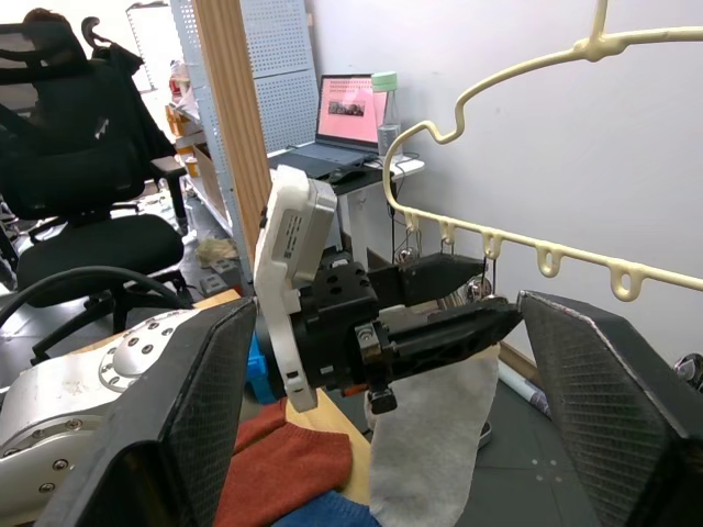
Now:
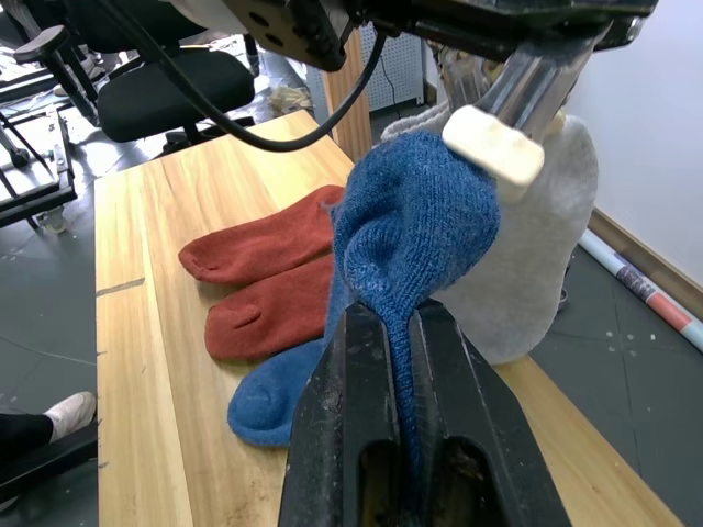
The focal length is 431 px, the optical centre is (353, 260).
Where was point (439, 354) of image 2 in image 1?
on the gripper
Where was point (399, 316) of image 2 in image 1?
out of view
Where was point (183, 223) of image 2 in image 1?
hidden
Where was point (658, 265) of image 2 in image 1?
hidden
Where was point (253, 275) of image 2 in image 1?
hidden
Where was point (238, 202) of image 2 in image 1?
hidden
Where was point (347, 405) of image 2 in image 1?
on the gripper
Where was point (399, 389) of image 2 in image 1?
on the gripper
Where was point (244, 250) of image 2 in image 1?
hidden
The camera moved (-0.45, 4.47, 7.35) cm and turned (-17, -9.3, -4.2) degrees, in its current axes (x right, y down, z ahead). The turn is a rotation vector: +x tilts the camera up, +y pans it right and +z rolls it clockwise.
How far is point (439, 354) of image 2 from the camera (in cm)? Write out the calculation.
In image 1: it moves with the camera, so can't triangulate
Depth by eye ~ 7.0 cm
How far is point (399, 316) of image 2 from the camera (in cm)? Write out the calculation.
In image 1: out of view, so can't triangulate
Depth by eye ~ 8.1 cm
